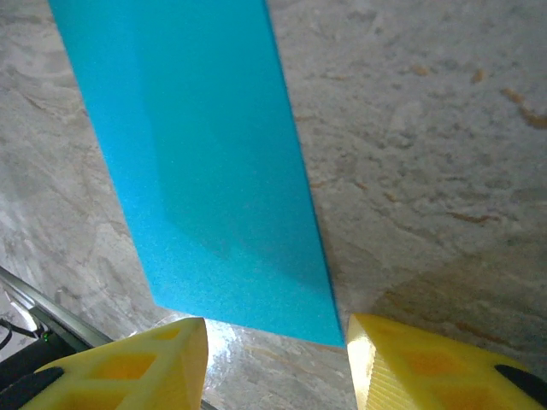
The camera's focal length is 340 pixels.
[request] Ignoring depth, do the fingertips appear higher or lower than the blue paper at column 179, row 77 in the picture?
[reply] lower
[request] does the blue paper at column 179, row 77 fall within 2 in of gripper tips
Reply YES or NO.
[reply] NO
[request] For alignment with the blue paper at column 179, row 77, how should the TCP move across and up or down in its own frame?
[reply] left 1.1 in, then up 2.5 in
